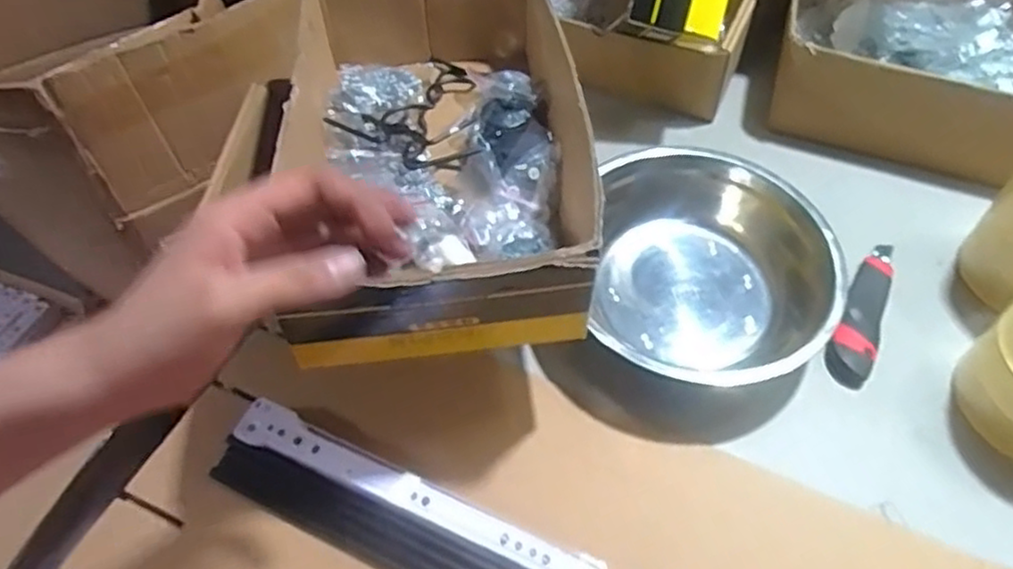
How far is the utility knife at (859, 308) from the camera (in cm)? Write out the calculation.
Opposite edges: (885, 245), (843, 386)
Physical size across the view ≈ 13.7 cm
Size in the image = √((885 − 843)² + (386 − 245)²) = 147 px
Focal length ≈ 690 px
Distance = focal length × physical size ÷ size in the image = 690 × 13.7 ÷ 147 = 64.3 cm
